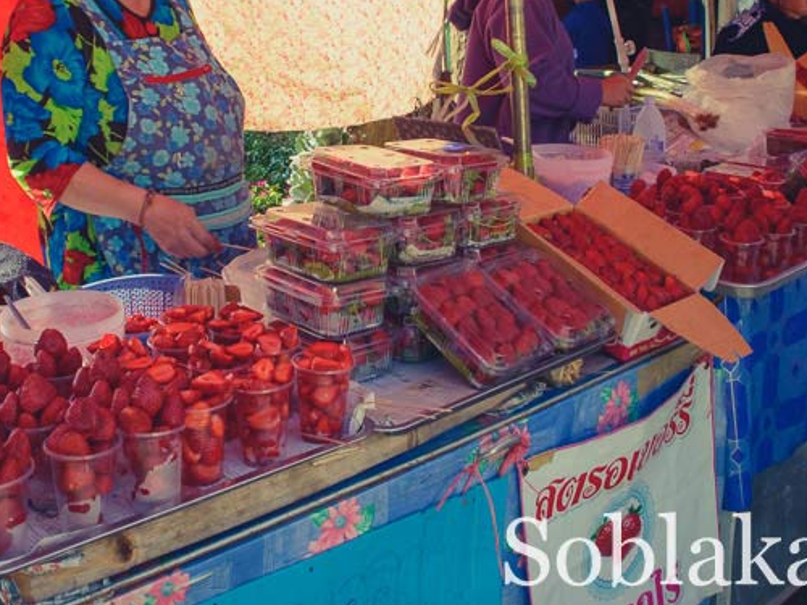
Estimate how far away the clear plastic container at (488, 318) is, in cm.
191.0
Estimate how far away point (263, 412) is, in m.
1.531
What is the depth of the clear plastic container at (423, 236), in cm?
197.4
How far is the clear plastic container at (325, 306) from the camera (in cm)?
187.3
